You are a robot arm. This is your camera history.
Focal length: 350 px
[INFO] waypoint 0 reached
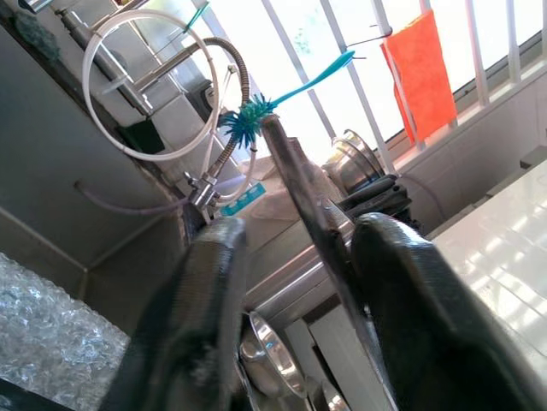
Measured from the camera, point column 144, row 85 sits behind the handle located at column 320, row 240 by 18 inches.
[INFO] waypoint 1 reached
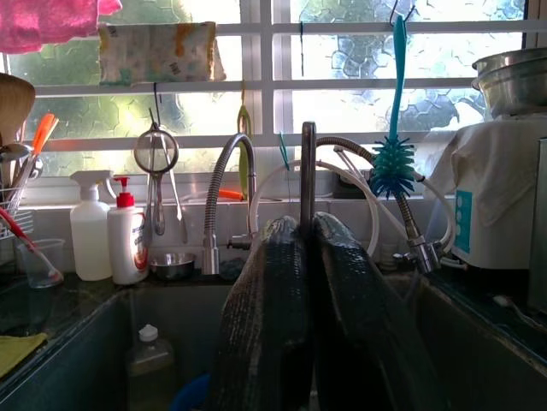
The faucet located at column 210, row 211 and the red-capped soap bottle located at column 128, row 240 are 9 inches apart.
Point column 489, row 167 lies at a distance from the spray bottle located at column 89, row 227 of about 26 inches.
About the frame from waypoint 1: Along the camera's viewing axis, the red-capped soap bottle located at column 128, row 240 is 23 inches out.
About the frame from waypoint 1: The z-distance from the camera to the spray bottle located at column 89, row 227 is 23 inches.
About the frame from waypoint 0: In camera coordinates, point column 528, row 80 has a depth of 35 inches.
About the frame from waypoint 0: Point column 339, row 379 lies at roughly 27 inches from the camera.
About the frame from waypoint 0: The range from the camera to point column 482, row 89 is 34 inches.
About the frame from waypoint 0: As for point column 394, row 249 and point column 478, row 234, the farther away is point column 478, row 234.
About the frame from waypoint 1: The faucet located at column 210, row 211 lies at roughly 18 inches from the camera.
